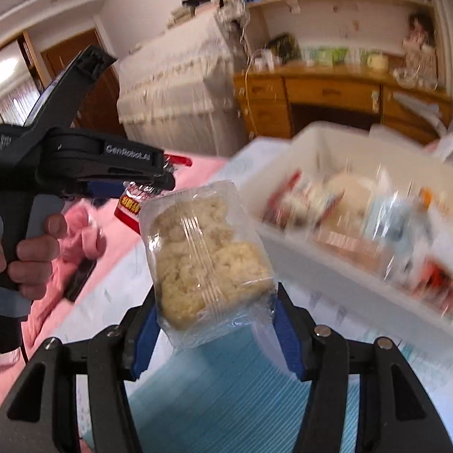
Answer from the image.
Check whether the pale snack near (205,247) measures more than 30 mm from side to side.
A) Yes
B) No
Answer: A
